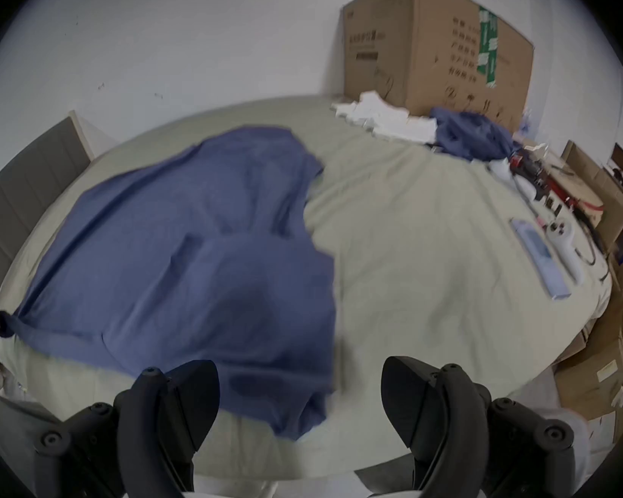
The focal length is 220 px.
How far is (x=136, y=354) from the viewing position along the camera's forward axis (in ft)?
0.42

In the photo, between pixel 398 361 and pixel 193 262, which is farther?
pixel 193 262

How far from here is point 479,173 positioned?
1.155ft

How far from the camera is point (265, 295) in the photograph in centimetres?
16.7

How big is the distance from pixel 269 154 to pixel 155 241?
9.16 inches

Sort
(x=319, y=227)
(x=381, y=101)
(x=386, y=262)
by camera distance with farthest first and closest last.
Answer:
(x=381, y=101) → (x=319, y=227) → (x=386, y=262)

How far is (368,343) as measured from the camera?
0.15 m

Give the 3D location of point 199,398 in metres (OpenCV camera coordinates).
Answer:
(-0.051, 0.067, 0.073)

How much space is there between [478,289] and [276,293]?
0.656 ft

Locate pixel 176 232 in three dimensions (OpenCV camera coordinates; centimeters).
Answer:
(-16.9, -2.3, 23.6)

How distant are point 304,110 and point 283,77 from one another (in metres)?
0.43

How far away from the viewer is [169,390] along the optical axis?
0.184ft

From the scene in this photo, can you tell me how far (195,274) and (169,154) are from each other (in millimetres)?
451

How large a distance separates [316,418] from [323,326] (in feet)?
0.22

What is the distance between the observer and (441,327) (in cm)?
15.5

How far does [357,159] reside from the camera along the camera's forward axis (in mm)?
347

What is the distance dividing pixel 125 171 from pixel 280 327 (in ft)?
2.01

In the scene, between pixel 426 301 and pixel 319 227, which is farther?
pixel 319 227

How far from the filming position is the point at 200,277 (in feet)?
0.57

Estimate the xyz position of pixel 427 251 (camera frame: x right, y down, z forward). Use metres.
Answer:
(0.124, 0.001, 0.210)

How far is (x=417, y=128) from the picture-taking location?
418mm

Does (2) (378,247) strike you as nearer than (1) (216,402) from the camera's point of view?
No

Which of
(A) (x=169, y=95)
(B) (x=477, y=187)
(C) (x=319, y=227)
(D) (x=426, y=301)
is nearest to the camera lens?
(D) (x=426, y=301)
